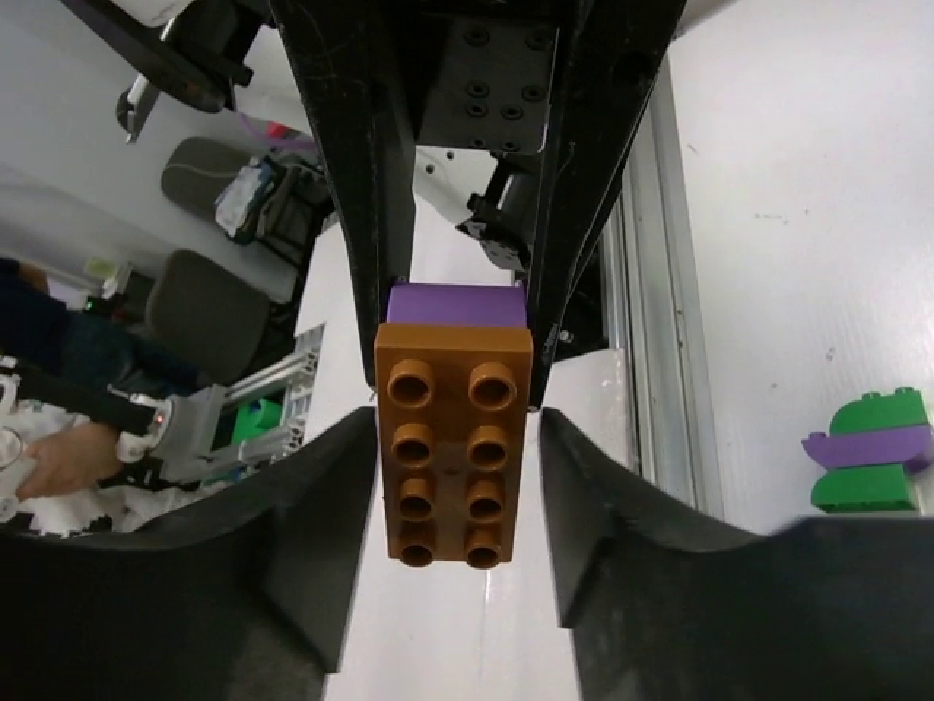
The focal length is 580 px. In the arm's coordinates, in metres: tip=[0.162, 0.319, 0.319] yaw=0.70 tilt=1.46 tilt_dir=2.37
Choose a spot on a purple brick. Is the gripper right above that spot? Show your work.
Purple brick: pixel (432, 305)
Going straight down, the gripper lands at: (800, 579)
Gap right in the picture ≈ 0.017 m (measured in the arm's xy plane; from this camera angle, the point appears left of the landing spot)
Gap up in the picture ≈ 0.014 m
Picture right, in the arm's axes = (cos(yaw), sin(yaw)) = (cos(0.70), sin(0.70)) = (0.765, 0.644)
Picture up, in the arm's axes = (-sin(yaw), cos(yaw)) = (-0.644, 0.765)
Move = gap right · picture right + gap up · picture up = 0.017 · (0.765, 0.644) + 0.014 · (-0.644, 0.765) = (0.004, 0.022) m
Goal = tip + move = (0.162, 0.319) + (0.004, 0.022) = (0.166, 0.341) m
Distance to move = √(0.004² + 0.022²) = 0.022 m
Lined up (within 0.02 m)? 0.022 ≥ 0.02, so no
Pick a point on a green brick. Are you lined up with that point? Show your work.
Green brick: pixel (877, 412)
Going straight down, the gripper lands at: (800, 579)
Gap right in the picture ≈ 0.072 m
Gap up in the picture ≈ 0.078 m
Picture right, in the arm's axes = (cos(yaw), sin(yaw)) = (cos(0.70), sin(0.70)) = (0.765, 0.644)
Picture up, in the arm's axes = (-sin(yaw), cos(yaw)) = (-0.644, 0.765)
Move = gap right · picture right + gap up · picture up = 0.072 · (0.765, 0.644) + 0.078 · (-0.644, 0.765) = (0.005, 0.106) m
Goal = tip + move = (0.162, 0.319) + (0.005, 0.106) = (0.167, 0.425) m
Distance to move = √(0.005² + 0.106²) = 0.106 m
Lined up (within 0.02 m)? 0.106 ≥ 0.02, so no
